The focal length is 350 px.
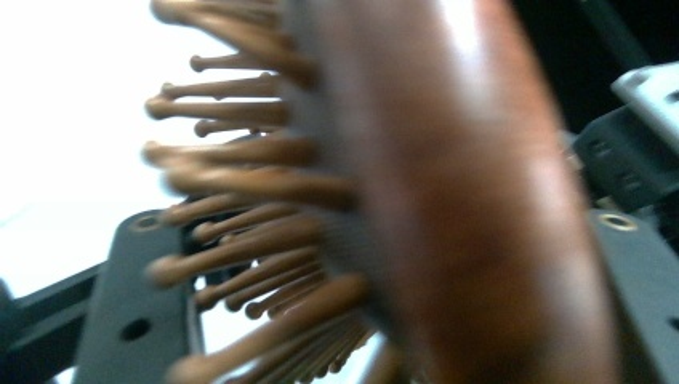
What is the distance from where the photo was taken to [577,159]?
182 mm

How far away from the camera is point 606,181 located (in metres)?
0.172

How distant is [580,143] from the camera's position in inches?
7.05

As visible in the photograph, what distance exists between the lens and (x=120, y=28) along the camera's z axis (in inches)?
11.77

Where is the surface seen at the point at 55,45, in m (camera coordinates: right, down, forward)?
(-0.210, -0.109, 0.255)

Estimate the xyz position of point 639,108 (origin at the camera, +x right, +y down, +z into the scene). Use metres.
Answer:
(0.134, -0.038, 0.154)

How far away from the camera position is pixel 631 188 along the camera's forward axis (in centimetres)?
16.2

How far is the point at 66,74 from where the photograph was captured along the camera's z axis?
0.822ft

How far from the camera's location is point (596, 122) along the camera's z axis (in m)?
0.170

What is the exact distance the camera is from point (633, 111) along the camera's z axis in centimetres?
15.7

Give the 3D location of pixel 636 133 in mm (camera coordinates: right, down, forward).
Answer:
(135, -27, 157)

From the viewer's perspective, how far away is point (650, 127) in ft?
0.499
